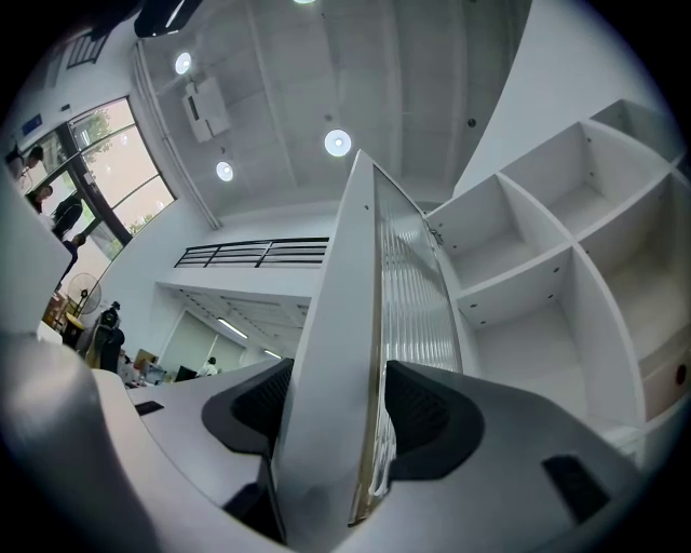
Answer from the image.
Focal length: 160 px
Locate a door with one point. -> <329, 325>
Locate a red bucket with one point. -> I don't see any red bucket in this image.
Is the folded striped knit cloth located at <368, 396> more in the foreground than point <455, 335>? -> I can't spot any folded striped knit cloth.
